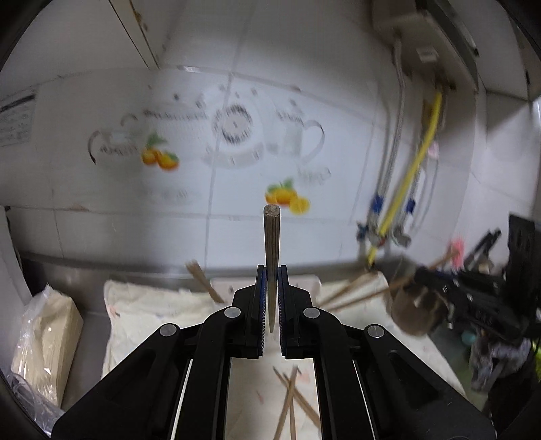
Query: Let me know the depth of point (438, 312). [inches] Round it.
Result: approximately 14in
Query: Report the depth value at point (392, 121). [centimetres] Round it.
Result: approximately 43cm
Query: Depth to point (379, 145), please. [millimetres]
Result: approximately 436mm
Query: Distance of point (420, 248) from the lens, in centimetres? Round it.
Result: approximately 58cm
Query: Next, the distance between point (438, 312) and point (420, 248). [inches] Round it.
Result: approximately 11in
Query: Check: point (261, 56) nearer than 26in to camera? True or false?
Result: true
